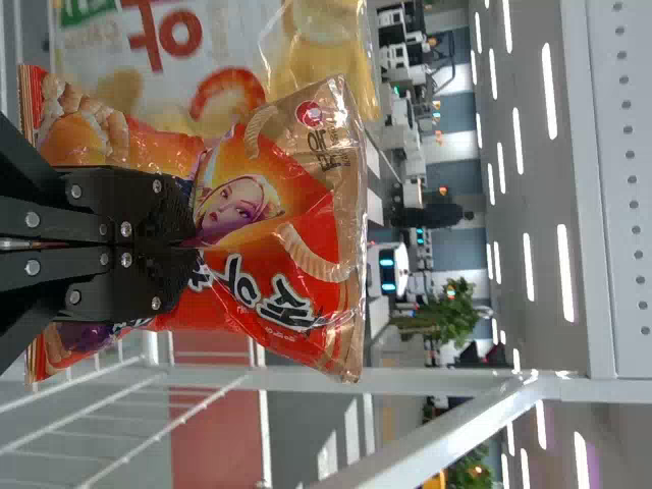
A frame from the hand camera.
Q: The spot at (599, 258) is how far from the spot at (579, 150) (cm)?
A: 7.1 cm.
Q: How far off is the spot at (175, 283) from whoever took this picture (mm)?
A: 146 mm.
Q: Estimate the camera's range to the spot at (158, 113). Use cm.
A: 25.9 cm.
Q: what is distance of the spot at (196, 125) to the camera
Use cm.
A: 26.5 cm.
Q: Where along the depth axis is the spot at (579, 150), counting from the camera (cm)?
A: 25.6 cm.
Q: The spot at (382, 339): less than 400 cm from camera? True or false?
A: False.
